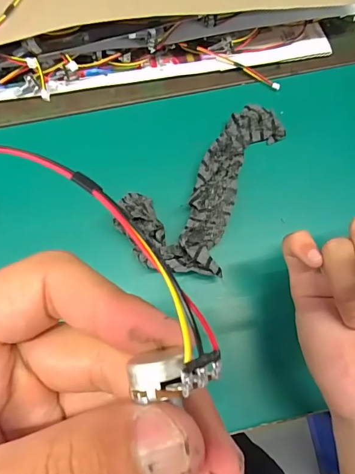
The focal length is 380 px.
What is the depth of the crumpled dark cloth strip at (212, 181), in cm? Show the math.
Opposite edges: (145, 239), (286, 132)
Actual span ≈ 15.4 cm
Span in pixels = sqrt((286 - 145)^2 + (239 - 132)^2) = 177 px
Distance = focal length * actual span / span in pixels = 380 * 15.4 / 177 = 33.1 cm
